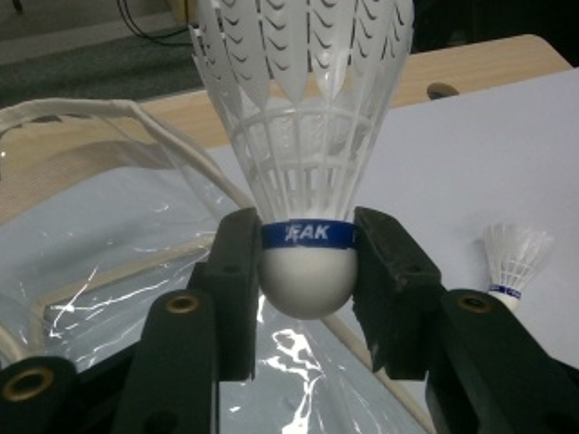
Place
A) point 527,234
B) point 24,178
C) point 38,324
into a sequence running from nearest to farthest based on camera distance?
point 24,178 → point 38,324 → point 527,234

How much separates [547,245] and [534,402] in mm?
369

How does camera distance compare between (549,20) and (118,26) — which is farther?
(118,26)

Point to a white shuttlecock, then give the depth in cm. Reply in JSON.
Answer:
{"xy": [304, 109], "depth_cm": 7.4}

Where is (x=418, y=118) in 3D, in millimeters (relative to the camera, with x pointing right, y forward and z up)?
(157, 488, 121)

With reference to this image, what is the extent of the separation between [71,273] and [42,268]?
25mm

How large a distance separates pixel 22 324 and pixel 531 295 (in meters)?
0.457

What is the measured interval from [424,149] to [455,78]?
0.598ft

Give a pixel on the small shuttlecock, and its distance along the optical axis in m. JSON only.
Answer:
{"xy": [514, 261], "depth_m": 0.366}

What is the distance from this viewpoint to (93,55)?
1318mm

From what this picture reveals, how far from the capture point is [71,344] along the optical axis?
0.299m

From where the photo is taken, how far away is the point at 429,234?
409mm

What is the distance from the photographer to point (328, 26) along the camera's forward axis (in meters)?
0.071

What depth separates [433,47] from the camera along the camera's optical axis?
1.605 metres

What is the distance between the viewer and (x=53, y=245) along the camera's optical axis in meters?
0.332

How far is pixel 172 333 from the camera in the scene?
0.203 feet

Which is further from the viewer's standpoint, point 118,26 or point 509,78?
point 118,26

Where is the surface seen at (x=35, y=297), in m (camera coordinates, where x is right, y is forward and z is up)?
(-0.210, 0.309, -0.066)

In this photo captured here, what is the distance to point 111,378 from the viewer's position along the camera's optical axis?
0.065 metres
